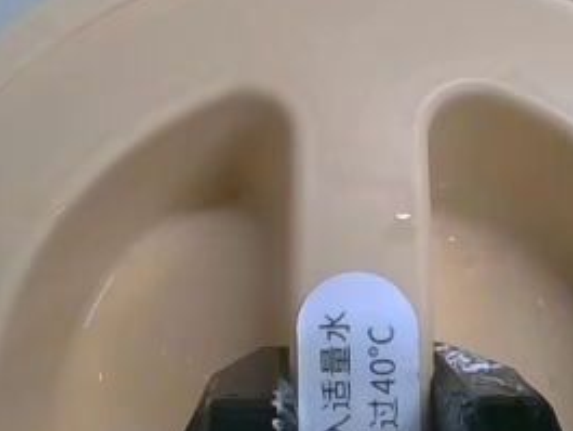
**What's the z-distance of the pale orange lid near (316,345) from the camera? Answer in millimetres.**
91

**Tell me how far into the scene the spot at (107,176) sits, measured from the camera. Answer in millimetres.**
104

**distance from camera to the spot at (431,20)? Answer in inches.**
4.4

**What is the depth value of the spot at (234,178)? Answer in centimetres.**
11.2

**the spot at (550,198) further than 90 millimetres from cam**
yes

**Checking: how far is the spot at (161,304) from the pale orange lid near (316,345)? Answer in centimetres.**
2.8

